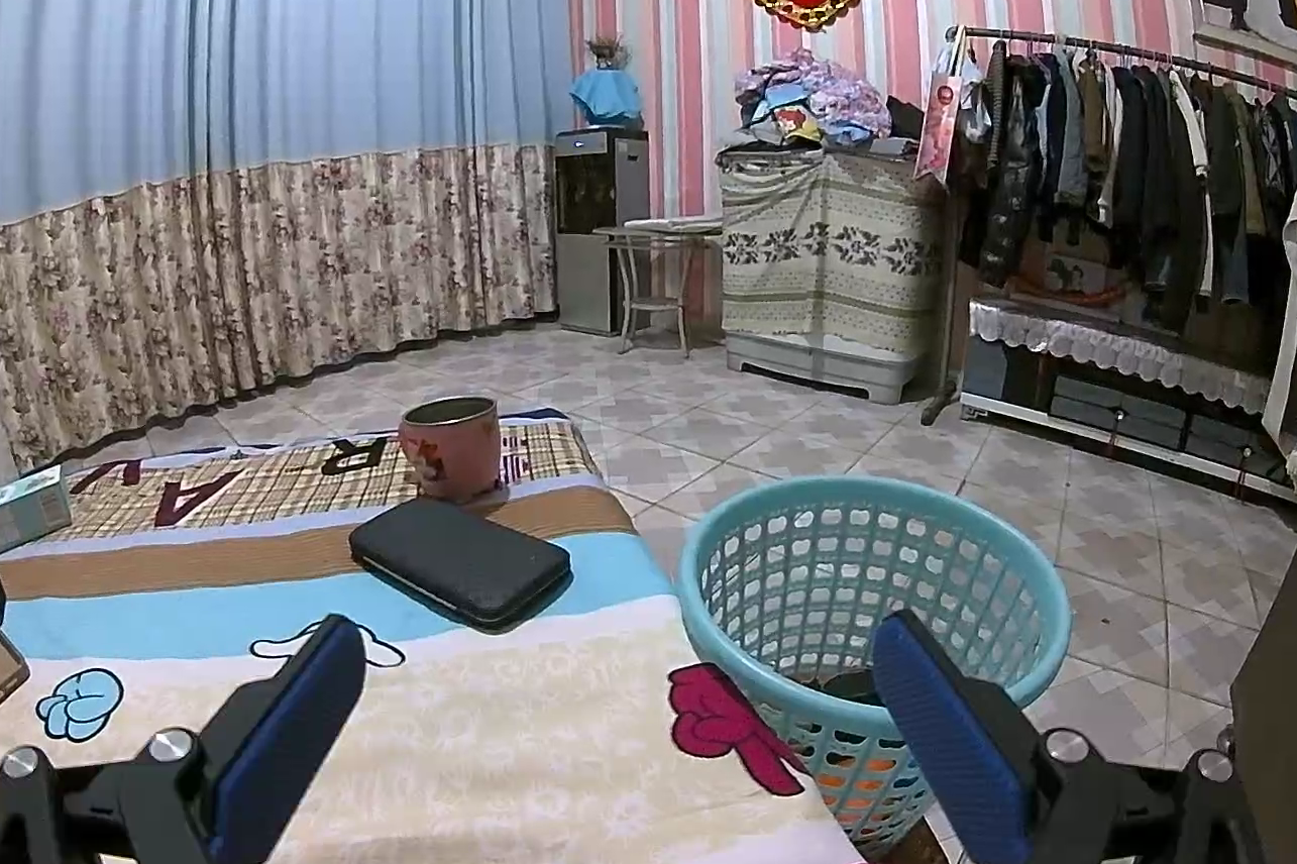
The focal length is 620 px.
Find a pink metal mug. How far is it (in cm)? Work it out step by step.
Location: (448, 438)
Endpoints: (405, 456), (499, 446)
Span in the image = sqrt((499 - 405)^2 + (456 - 446)^2) = 95 px
Physical span: about 7.6 cm
Distance from the camera = focal length * physical span / span in the image = 620 * 7.6 / 95 = 49.6 cm
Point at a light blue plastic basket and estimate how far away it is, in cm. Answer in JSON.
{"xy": [790, 574], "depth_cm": 47.1}
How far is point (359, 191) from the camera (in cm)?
243.5
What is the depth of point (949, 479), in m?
1.52
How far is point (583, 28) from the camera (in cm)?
290.3
